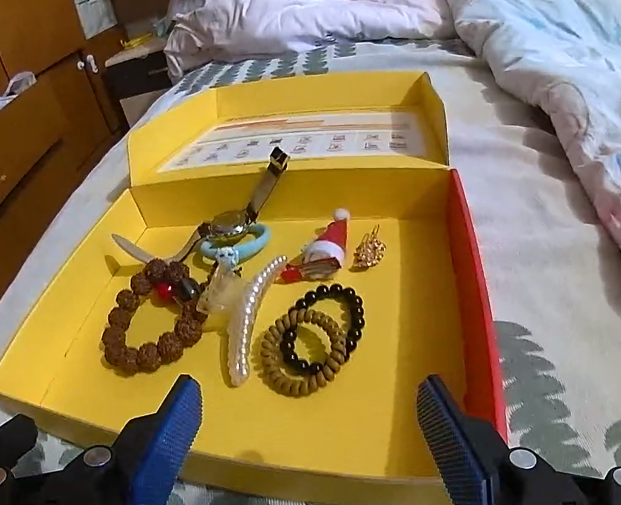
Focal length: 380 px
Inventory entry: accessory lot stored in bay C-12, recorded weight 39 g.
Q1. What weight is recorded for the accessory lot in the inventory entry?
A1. The recorded weight of the accessory lot is 39 g.

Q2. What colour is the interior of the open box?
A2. The interior of the open box is yellow.

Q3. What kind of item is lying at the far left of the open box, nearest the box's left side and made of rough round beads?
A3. A brown beaded bracelet

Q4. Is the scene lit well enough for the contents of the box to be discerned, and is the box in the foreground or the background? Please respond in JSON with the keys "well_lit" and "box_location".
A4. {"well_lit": true, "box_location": "foreground"}

Q5. Which of these two is further from the camera: the small Santa-hat clip located at (329, 251), the point at (386, 117)?
A5. the point at (386, 117)

